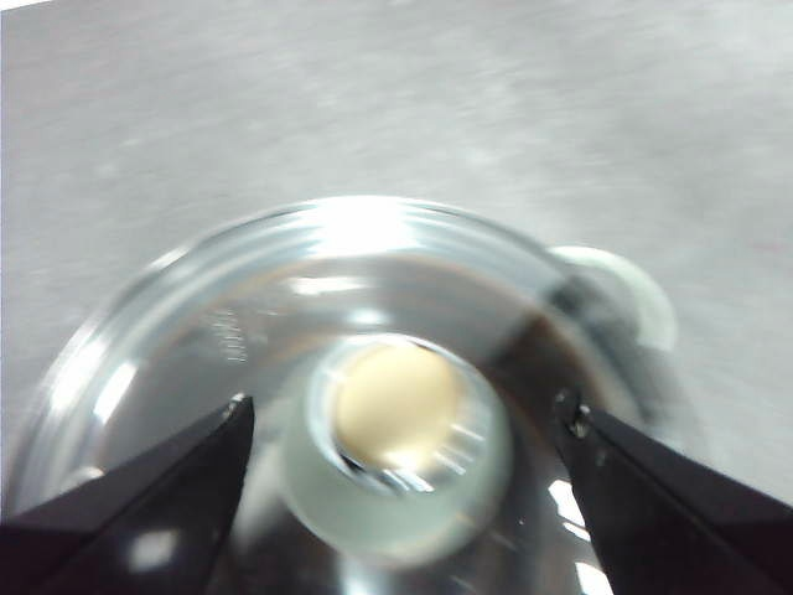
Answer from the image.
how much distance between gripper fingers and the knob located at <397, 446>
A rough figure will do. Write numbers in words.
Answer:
Two centimetres
